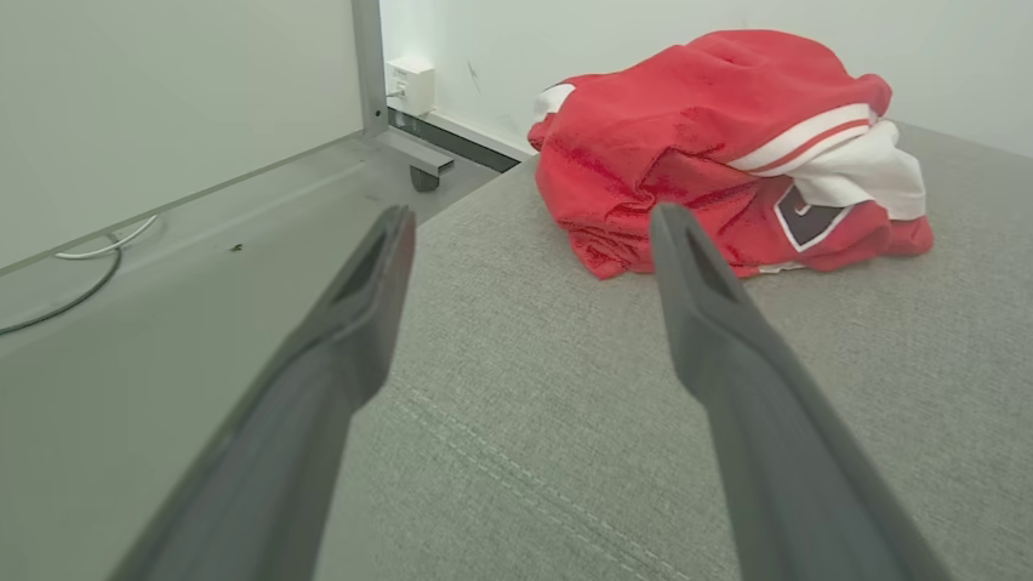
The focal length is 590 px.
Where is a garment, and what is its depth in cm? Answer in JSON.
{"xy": [732, 129], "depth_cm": 28.4}
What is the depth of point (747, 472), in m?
0.07
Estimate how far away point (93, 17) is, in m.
0.67
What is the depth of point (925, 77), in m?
0.66
